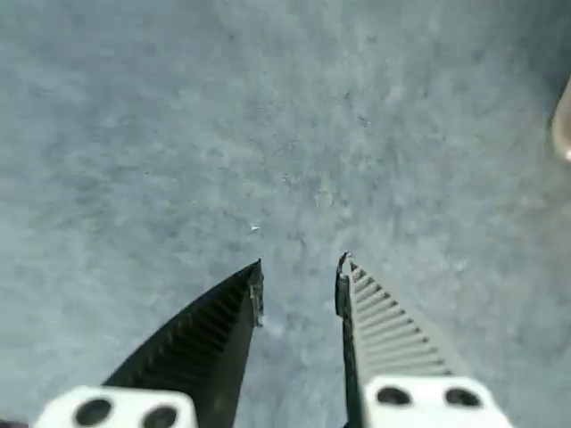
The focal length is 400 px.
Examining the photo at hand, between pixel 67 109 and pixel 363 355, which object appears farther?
pixel 67 109

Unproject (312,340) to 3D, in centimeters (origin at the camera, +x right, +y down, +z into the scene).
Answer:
(1.6, 7.0, 22.5)

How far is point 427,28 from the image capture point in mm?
175

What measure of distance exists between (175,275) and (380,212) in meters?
0.11

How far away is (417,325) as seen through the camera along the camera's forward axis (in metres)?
0.10

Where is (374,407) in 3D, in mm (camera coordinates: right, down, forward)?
(16, 35, 72)

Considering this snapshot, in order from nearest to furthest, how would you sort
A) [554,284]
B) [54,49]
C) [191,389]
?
1. [191,389]
2. [54,49]
3. [554,284]

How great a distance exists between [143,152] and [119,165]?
0.01 m

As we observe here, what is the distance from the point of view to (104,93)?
7.39 inches

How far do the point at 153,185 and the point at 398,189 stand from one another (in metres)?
0.12

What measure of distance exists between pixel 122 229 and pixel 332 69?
13.1 cm

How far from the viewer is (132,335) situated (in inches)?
9.07

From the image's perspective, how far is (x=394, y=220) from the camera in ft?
0.66

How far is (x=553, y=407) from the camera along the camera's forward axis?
0.782 feet

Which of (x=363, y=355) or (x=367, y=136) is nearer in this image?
(x=363, y=355)

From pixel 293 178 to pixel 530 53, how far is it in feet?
0.39

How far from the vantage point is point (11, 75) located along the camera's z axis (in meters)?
0.19

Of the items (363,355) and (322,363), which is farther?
(322,363)

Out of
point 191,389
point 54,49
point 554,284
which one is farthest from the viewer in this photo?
point 554,284

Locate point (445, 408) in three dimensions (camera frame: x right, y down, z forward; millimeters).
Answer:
(28, 34, 71)

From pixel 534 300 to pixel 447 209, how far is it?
0.07 metres

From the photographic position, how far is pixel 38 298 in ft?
0.73

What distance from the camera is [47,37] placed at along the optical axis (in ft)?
0.60
